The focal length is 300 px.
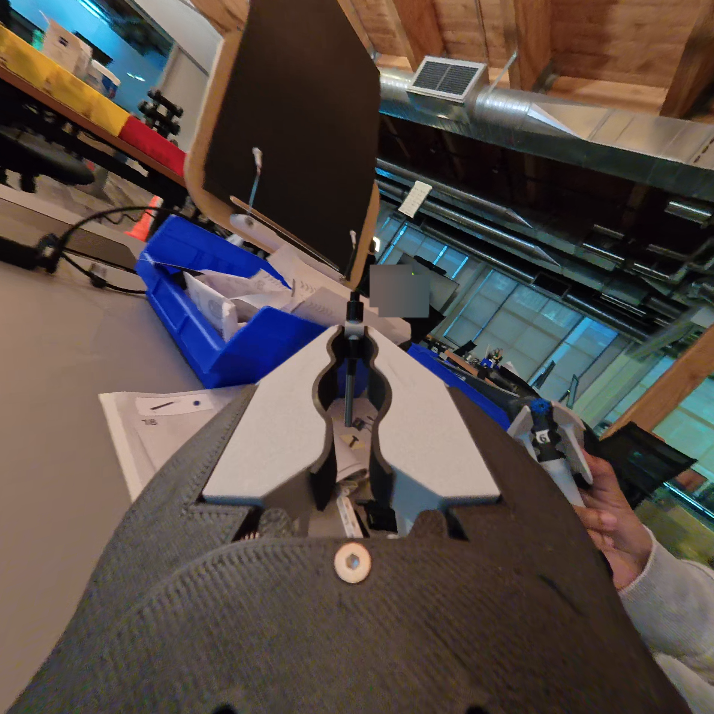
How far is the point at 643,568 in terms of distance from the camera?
0.260m

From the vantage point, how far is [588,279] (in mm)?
4662

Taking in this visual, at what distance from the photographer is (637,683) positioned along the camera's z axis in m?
0.041

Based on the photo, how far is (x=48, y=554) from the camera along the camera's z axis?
0.125m

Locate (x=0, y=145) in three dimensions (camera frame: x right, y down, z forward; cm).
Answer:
(-168.6, -99.3, 143.0)

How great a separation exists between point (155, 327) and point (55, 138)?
5.123ft

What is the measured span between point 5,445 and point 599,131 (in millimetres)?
3346

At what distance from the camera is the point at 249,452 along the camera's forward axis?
7.3 centimetres

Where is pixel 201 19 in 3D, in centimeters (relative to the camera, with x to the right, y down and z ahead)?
(-240.0, -517.6, 466.7)

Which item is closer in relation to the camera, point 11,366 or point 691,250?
point 11,366

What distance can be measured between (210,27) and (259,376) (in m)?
7.207

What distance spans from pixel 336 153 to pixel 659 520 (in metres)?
4.918

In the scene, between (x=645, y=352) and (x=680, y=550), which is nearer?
(x=680, y=550)

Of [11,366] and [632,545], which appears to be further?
[632,545]

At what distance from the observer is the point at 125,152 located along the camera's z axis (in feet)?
4.244

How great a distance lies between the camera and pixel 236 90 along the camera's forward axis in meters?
0.369

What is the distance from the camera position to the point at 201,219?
1611 mm

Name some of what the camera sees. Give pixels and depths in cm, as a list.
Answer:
- blue bin (216, 340): 26.2 cm
- grey connector (354, 331): 13.0 cm
- thin black axle (349, 386): 13.9 cm
- open instruction booklet (154, 425): 20.7 cm
